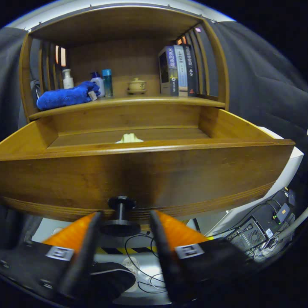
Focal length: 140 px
| range to the blue towel at (66, 96) | 30.5 cm |
| pixel (89, 76) camera range | 54.4 cm |
| depth reading for the small lidded pot at (137, 86) | 53.6 cm |
| camera range to the white bottle at (68, 78) | 44.6 cm |
| the small lidded pot at (137, 86)–the white bottle at (68, 78) distance | 31.3 cm |
| which nearer pixel (219, 74) vs pixel (191, 75) | Pixel (219, 74) |
